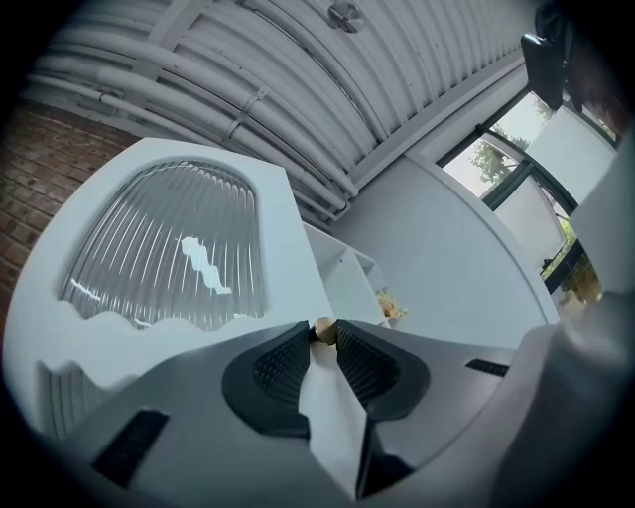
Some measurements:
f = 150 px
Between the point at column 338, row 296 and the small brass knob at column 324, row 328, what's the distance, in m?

~0.507 meters

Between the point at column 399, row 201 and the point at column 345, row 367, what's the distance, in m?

~1.326 meters

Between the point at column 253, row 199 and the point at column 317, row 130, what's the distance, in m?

~1.303 meters

